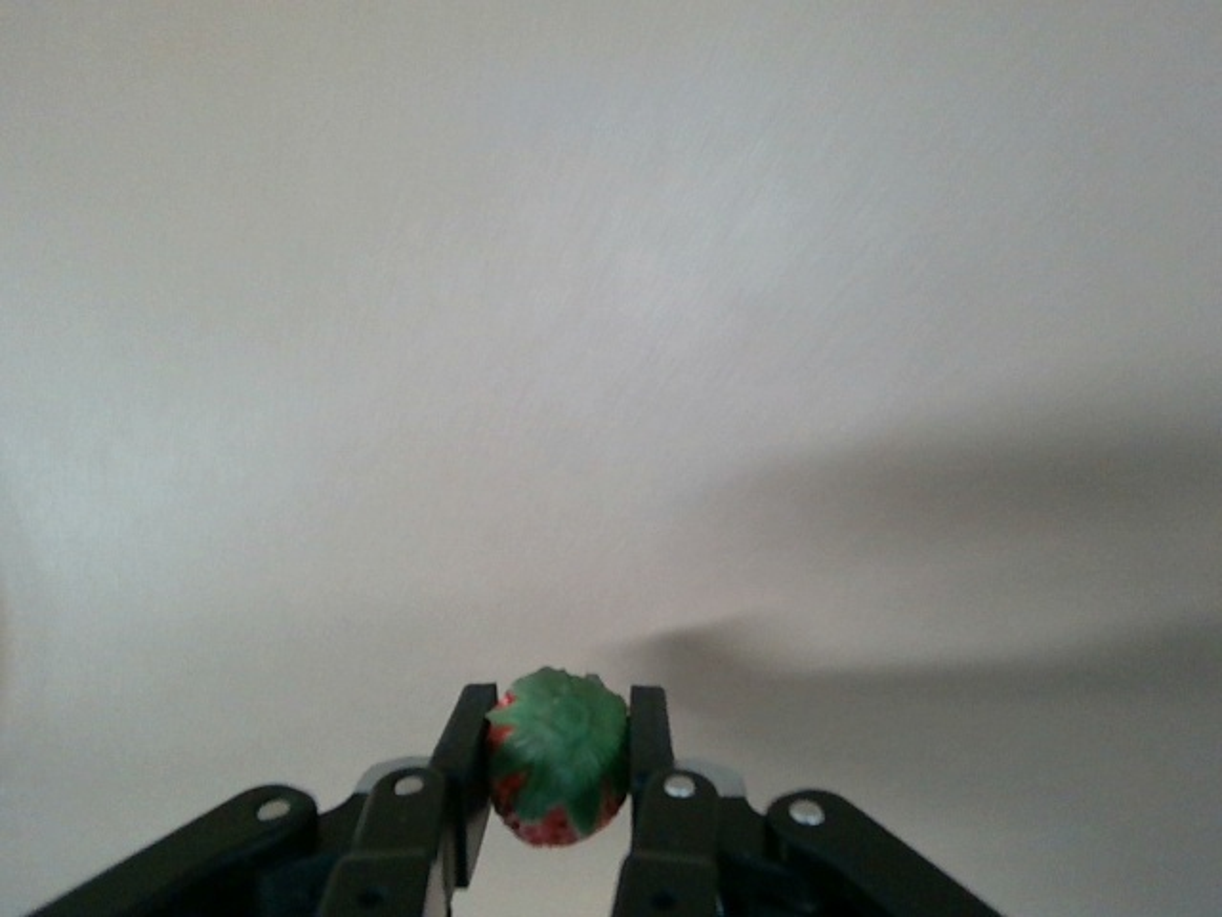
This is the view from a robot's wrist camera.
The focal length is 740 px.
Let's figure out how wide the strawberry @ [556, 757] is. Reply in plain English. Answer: About 1.0 inches.
